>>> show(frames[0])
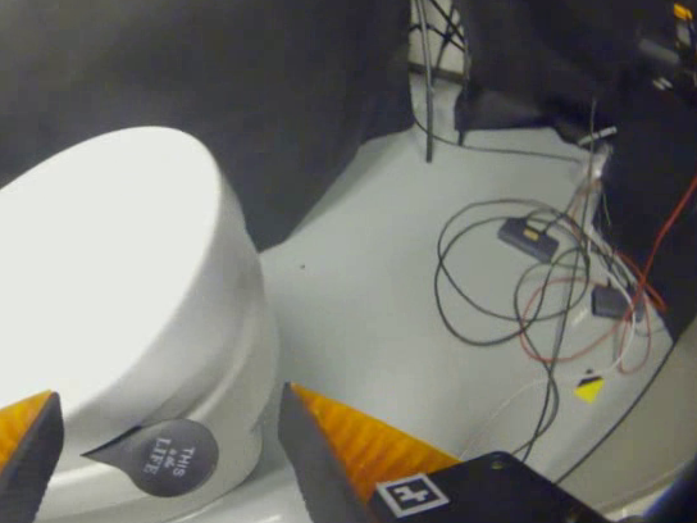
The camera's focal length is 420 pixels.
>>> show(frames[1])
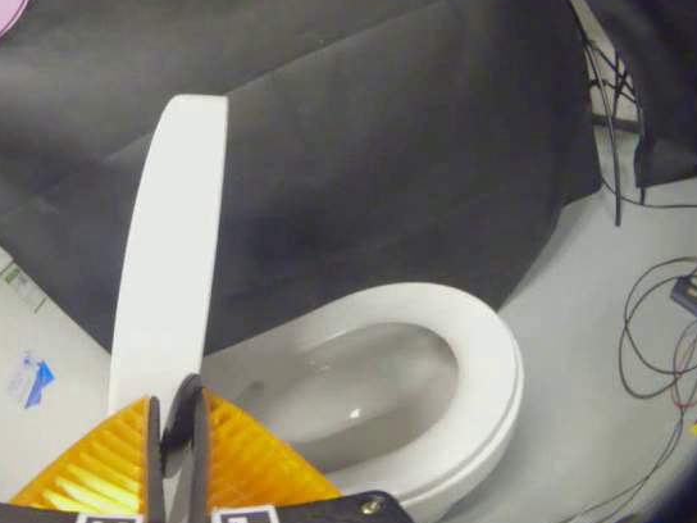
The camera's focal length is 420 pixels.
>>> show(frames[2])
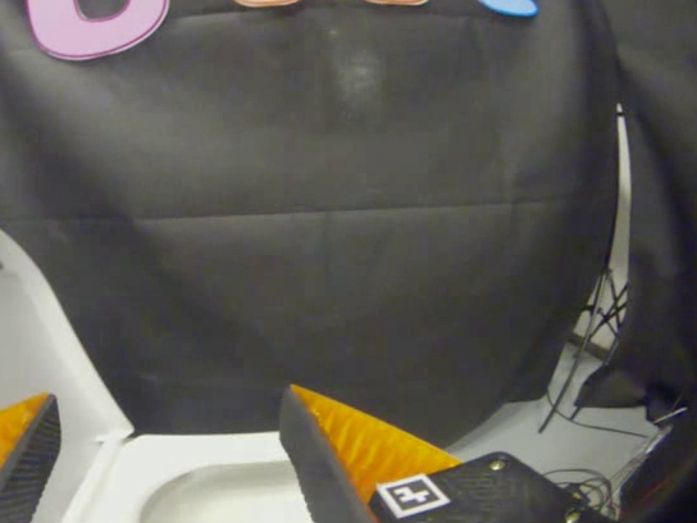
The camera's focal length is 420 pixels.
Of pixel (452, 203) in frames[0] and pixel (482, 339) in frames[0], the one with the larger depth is pixel (452, 203) in frames[0].
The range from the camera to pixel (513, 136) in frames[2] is 0.724 metres.
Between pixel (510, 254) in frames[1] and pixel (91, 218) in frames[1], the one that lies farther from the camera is pixel (510, 254) in frames[1].
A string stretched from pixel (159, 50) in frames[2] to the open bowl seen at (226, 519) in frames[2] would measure 0.827 metres.
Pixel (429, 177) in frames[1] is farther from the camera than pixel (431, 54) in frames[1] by 0.113 metres.
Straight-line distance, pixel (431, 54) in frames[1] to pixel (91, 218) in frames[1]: 0.704 metres.
